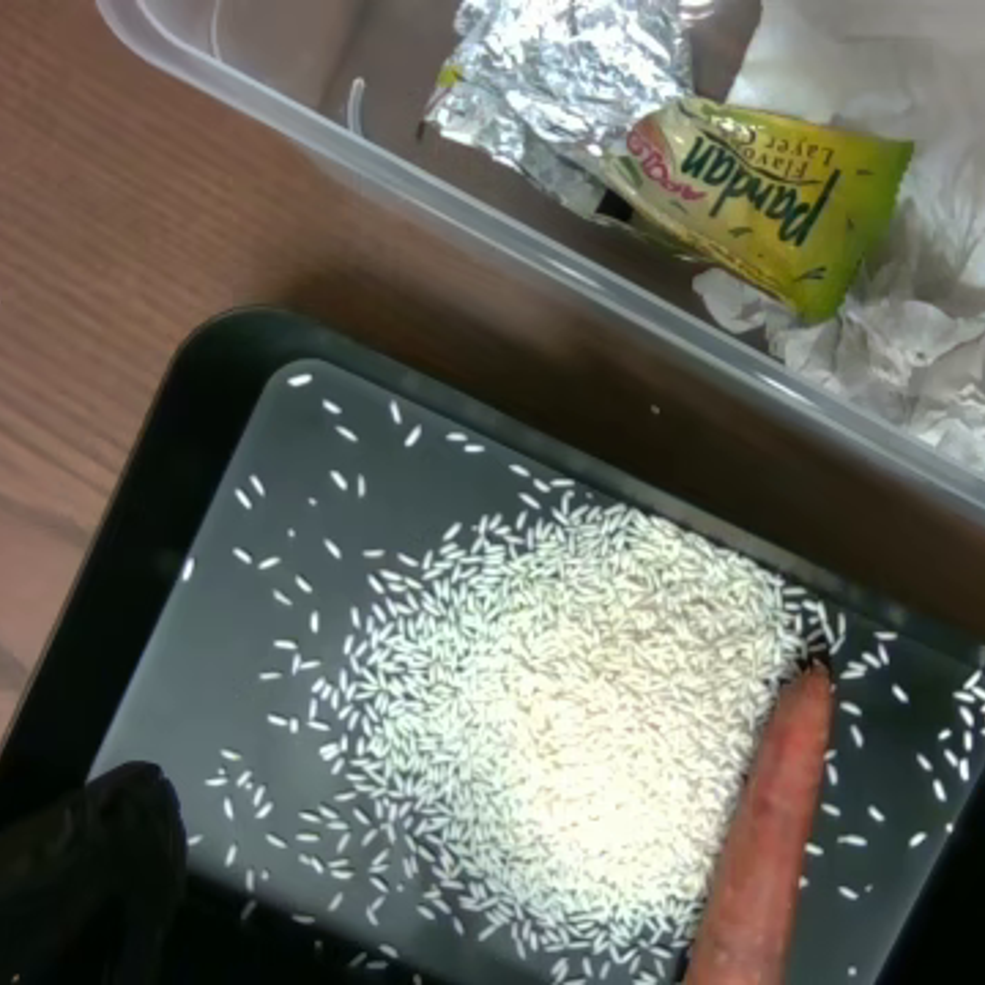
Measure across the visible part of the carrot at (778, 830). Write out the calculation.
True span ~ 2.1 cm
Endpoints: (732, 821), (807, 836)
Span in pixels = sqrt((807 - 732)**2 + (836 - 821)**2) = 76 px
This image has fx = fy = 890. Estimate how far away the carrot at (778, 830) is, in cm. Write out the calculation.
Distance = focal length * true span / span in pixels = 890 * 2.1 / 76 = 24.6 cm
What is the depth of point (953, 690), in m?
0.271
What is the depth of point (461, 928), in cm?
27.0
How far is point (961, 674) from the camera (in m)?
0.271
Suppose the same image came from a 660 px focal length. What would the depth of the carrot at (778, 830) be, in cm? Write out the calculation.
Distance = focal length * true span / span in pixels = 660 * 2.1 / 76 = 18.2 cm
